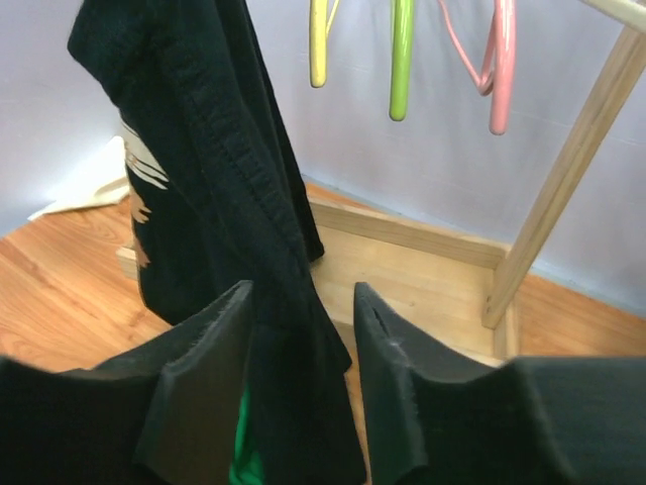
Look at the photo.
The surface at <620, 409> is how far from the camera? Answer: 3.1 centimeters
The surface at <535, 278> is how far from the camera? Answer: 64.7 centimeters
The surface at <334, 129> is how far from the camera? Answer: 74.9 centimeters
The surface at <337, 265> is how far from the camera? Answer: 63.6 centimeters
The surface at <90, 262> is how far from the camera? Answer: 62.3 centimeters
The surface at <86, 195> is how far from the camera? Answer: 72.2 centimeters
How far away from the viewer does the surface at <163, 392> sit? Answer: 6.4 centimeters
